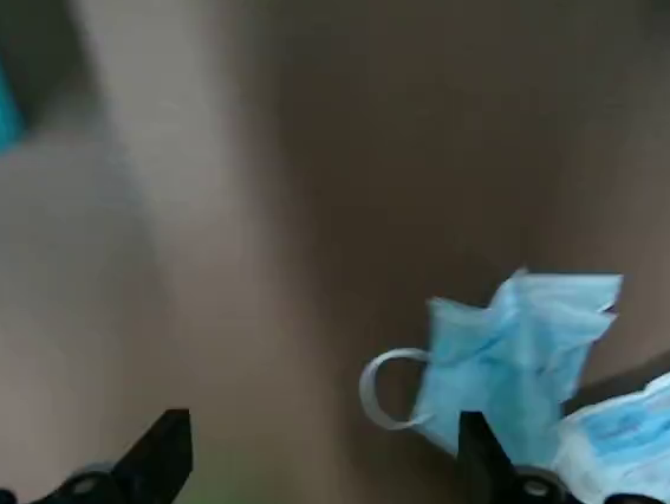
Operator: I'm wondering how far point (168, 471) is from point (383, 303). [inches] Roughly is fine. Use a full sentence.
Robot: Point (168, 471) lies at a distance from point (383, 303) of about 7 inches.
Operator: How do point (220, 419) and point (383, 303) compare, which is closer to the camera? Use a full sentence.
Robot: Looking at point (220, 419) and point (383, 303), what sits nearer the lens is point (383, 303).
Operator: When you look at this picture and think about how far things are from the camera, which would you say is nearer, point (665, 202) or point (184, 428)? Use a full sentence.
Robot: Checking point (665, 202) against point (184, 428), the one with less depth is point (184, 428).
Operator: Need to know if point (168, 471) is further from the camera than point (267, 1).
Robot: nope
